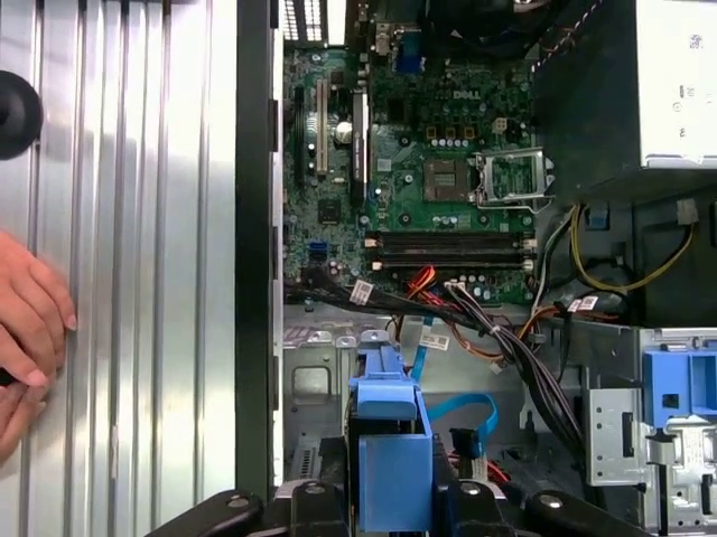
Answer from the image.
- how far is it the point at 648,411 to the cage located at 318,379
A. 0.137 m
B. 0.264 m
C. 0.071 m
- B
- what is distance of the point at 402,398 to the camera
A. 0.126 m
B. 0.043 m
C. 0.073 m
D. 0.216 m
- A
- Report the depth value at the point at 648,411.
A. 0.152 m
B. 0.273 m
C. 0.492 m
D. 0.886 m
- B
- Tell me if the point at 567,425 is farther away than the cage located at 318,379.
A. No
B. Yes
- A
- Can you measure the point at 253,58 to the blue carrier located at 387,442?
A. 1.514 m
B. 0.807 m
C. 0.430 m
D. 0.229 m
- D
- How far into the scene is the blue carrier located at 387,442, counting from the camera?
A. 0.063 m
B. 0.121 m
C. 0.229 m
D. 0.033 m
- B
